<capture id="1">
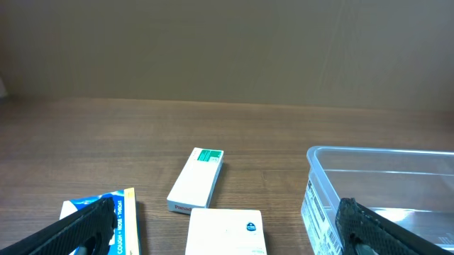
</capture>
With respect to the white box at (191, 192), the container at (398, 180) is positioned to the right in the frame.
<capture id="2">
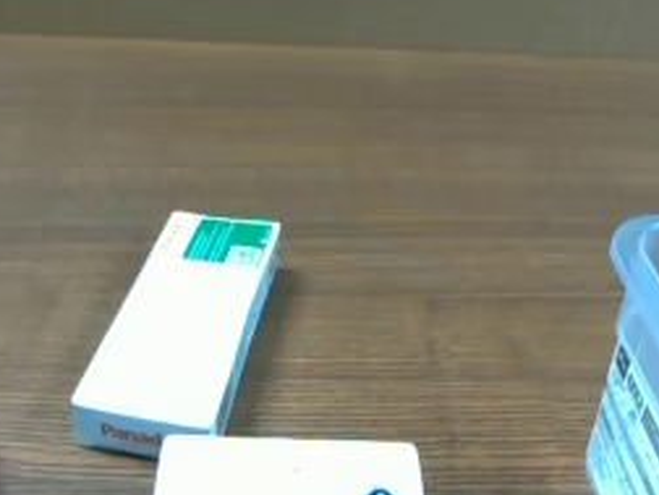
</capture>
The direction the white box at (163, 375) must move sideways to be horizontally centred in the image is right.
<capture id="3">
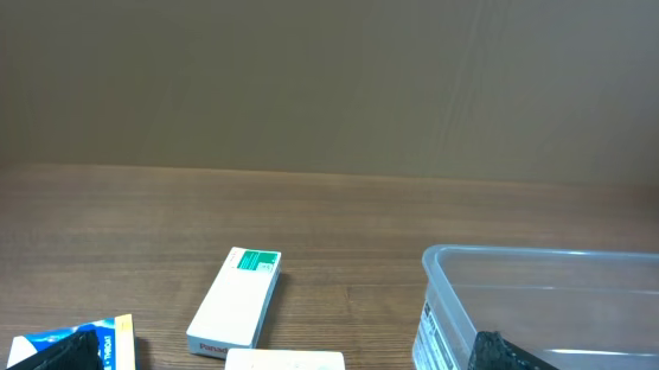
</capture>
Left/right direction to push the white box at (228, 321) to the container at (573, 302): right.
